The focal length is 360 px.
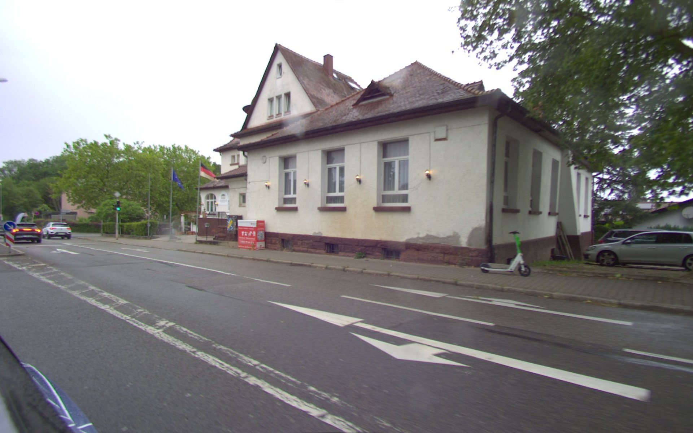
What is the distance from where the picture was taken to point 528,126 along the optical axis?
44.4 ft

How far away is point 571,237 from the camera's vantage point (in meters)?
17.2

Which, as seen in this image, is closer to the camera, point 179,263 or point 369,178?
point 179,263

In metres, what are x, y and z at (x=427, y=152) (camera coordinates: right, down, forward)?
(2.91, -2.06, 12.13)

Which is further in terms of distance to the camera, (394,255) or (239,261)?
(239,261)

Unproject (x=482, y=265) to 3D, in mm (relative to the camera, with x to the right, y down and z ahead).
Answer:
(3892, 1344, 9887)

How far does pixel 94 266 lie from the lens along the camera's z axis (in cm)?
1161

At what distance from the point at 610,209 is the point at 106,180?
47.7 metres

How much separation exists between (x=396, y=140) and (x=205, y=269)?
7.88 metres

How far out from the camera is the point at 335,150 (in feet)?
51.7

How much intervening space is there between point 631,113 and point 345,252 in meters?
10.6

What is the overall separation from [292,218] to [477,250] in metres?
8.76

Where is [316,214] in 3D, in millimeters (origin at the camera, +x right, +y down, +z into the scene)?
(-1070, -27, 15755)

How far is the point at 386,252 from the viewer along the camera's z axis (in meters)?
13.5

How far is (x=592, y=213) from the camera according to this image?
81.6 feet

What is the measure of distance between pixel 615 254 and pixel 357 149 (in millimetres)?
10914

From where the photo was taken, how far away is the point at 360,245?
14.1 meters

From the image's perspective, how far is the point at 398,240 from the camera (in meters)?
12.9

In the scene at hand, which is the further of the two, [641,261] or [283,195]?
[283,195]

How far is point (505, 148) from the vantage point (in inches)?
466

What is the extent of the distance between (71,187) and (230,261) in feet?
109

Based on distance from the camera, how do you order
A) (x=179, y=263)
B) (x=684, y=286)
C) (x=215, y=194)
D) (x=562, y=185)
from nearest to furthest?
(x=684, y=286)
(x=179, y=263)
(x=562, y=185)
(x=215, y=194)

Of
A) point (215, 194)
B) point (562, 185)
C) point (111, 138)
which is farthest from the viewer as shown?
point (111, 138)
